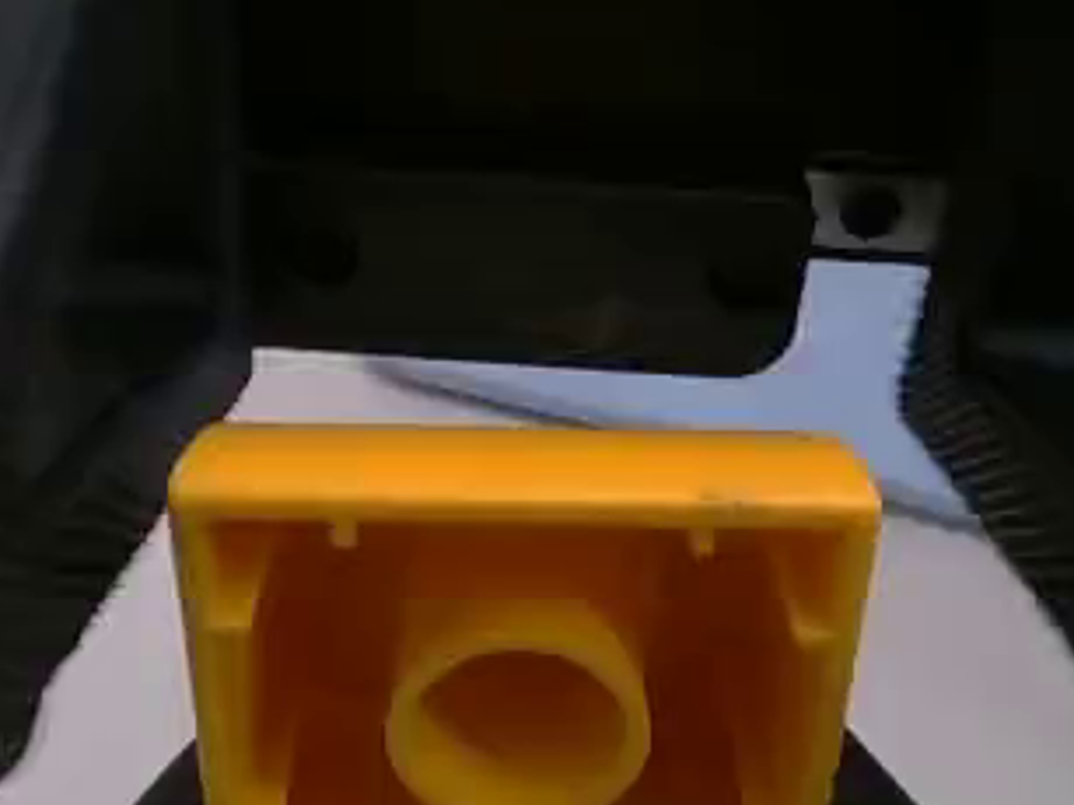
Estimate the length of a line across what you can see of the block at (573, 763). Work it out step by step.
True span: about 3.3 cm
Opposite edges: (201, 763), (837, 763)
Span in pixels = 837 - 201 = 636 px
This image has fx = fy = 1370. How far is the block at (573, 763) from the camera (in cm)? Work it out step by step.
Distance = focal length * true span / span in pixels = 1370 * 3.3 / 636 = 7.1 cm
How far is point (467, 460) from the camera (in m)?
0.07
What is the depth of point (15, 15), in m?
0.07
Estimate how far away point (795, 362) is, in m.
0.63
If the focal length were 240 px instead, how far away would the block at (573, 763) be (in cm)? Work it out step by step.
Distance = focal length * true span / span in pixels = 240 * 3.3 / 636 = 1.2 cm
